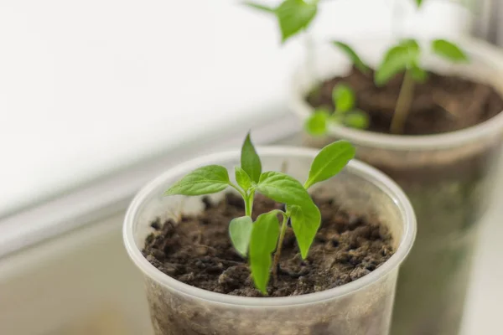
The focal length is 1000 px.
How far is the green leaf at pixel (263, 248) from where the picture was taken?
Maybe 28.9cm.
